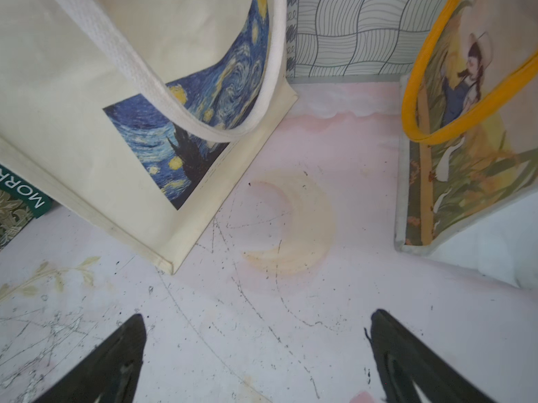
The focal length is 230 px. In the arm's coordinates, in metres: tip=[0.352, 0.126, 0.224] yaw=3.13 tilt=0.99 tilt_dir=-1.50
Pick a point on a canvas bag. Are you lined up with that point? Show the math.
Canvas bag: at (45, 81)
Spot straight below the gripper: (275, 331)
Error right in the image ≈ -0.118 m
Error up in the image ≈ 0.111 m
Image right, in the arm's axes = (cos(yaw), sin(yaw)) = (cos(3.13), sin(3.13)) = (-1.000, 0.012)
Image up, in the arm's axes = (-sin(yaw), cos(yaw)) = (-0.012, -1.000)
Move = error right * image right + error up * image up = -0.118 * (-1.000, 0.012) + 0.111 * (-0.012, -1.000) = (0.117, -0.112) m
Target = tip + move = (0.352, 0.126) + (0.117, -0.112) = (0.469, 0.014) m
Distance to move = sqrt(0.117^2 + (-0.112)^2) = 0.162 m
Lined up (within 0.02 m)? 0.162 >= 0.02, so no
